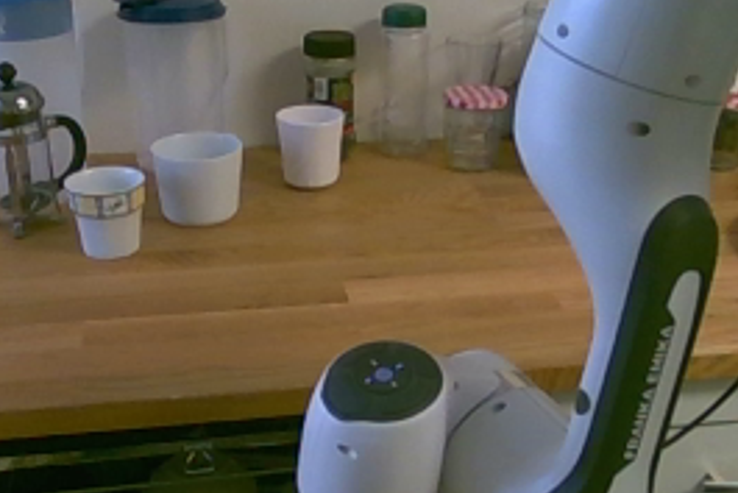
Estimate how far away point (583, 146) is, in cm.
58.2
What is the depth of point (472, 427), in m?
0.686
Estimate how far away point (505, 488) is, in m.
0.650
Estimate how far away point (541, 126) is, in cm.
59.9
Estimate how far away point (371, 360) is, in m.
0.661
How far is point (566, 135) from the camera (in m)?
0.587
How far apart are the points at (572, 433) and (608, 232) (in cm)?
11.5
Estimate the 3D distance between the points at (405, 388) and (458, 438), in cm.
7.0
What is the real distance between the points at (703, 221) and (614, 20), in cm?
11.8
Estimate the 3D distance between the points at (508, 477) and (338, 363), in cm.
12.0
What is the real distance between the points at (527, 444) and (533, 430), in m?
0.012
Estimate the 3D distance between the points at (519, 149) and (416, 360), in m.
0.138
